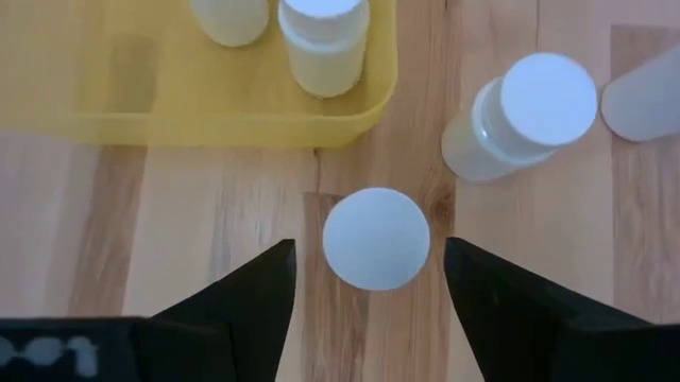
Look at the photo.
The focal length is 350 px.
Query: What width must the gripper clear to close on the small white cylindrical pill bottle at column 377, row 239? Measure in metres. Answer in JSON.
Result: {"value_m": 0.036}
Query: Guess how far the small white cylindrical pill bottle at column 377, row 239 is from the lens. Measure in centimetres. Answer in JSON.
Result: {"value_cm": 11.7}
